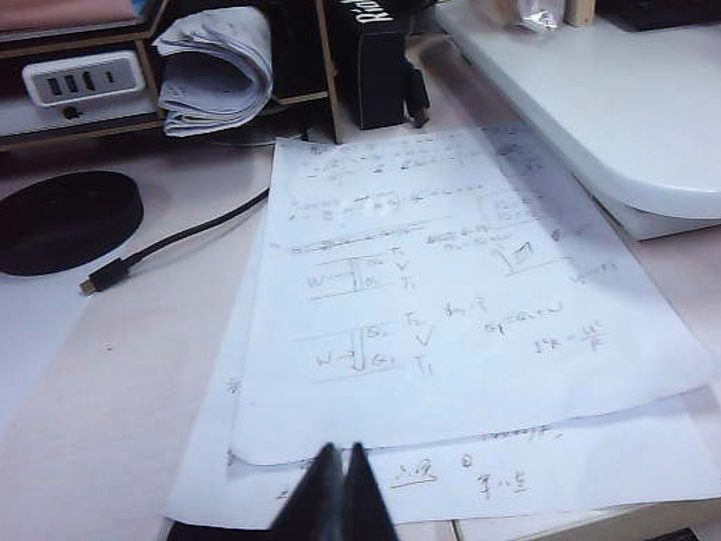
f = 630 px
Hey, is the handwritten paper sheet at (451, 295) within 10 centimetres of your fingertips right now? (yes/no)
no
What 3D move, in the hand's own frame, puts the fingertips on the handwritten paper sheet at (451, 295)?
2.9 centimetres right / 13.6 centimetres down / 20.2 centimetres forward
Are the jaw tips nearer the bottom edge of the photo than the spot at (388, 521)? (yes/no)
no
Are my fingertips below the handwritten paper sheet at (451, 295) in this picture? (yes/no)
yes
